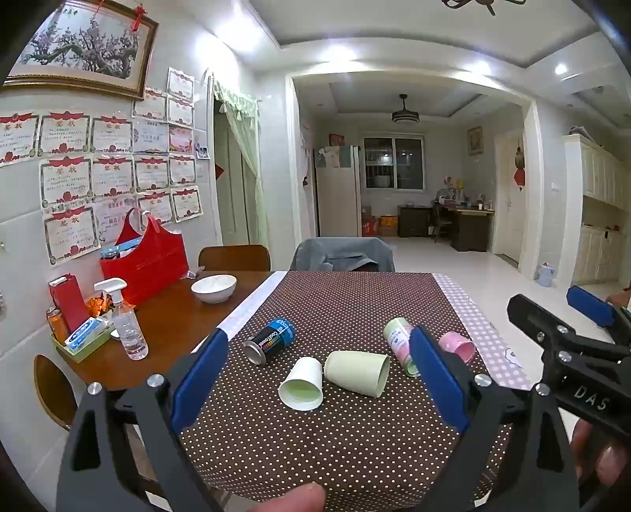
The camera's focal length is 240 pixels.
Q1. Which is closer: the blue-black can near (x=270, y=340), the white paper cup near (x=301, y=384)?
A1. The white paper cup.

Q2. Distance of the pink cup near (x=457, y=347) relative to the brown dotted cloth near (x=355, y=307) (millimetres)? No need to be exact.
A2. Around 357 millimetres.

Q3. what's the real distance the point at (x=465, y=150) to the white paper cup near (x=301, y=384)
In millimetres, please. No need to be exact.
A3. Roughly 5590 millimetres in a straight line.

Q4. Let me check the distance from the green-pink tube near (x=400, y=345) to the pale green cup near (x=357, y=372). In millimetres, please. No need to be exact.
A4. Roughly 122 millimetres.

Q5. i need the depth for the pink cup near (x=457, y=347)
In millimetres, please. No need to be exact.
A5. Depth: 401 millimetres.

